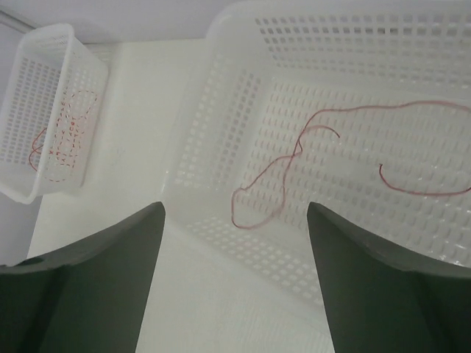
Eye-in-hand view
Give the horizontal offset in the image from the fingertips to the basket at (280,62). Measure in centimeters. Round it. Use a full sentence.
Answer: The side-to-side move that centers the gripper on the basket at (280,62) is 6 cm to the right.
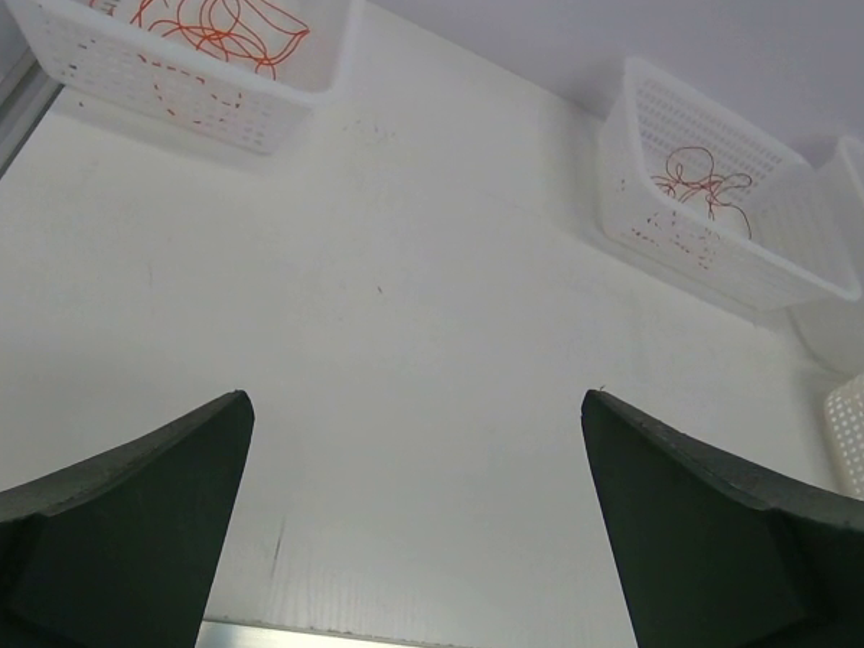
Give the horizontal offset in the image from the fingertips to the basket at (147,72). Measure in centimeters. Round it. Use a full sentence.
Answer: The side-to-side move that centers the gripper on the basket at (147,72) is 18 cm to the left.
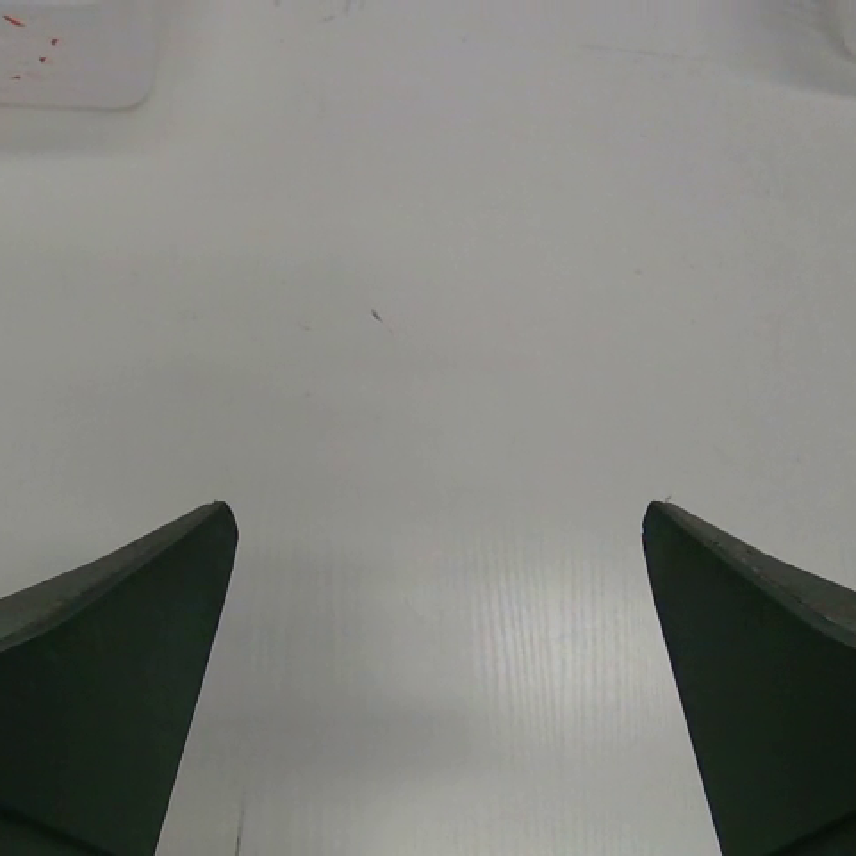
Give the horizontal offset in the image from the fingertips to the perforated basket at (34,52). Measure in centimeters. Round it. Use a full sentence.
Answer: The side-to-side move that centers the gripper on the perforated basket at (34,52) is 19 cm to the left.
